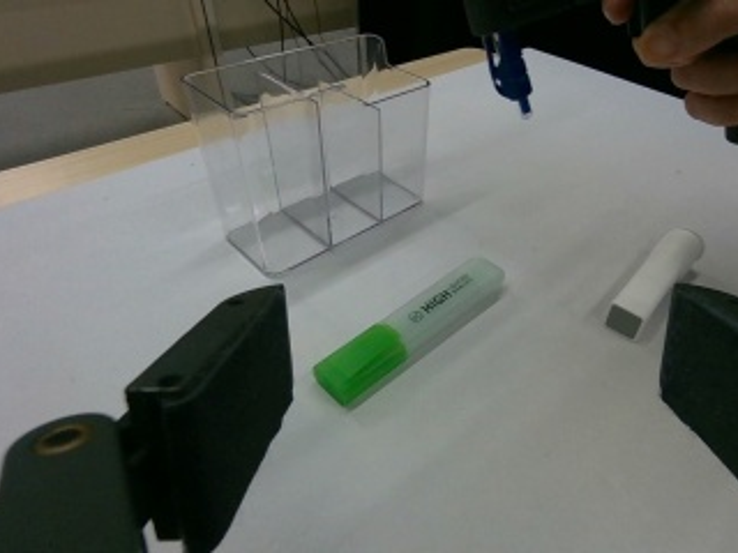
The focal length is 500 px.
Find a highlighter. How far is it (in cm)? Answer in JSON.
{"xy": [411, 330], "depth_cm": 25.1}
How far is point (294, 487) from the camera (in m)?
0.201
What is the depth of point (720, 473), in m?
0.215
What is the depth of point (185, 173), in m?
0.375
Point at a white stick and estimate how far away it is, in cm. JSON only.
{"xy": [656, 282], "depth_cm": 27.6}
